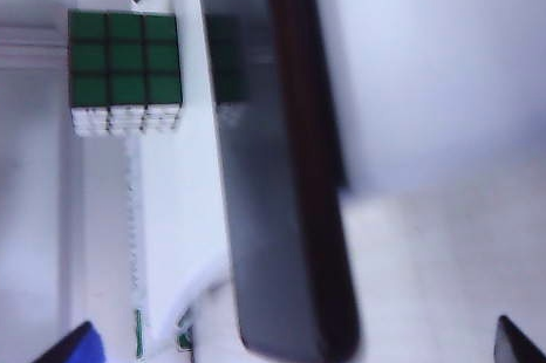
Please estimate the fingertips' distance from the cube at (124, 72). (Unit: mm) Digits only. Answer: 243
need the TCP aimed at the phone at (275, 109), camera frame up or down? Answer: up
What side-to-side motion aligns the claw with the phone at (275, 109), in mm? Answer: 7 to the left
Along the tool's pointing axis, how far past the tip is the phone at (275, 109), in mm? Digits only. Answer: 31
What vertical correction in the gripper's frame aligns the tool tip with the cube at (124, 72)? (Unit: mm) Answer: 52 down
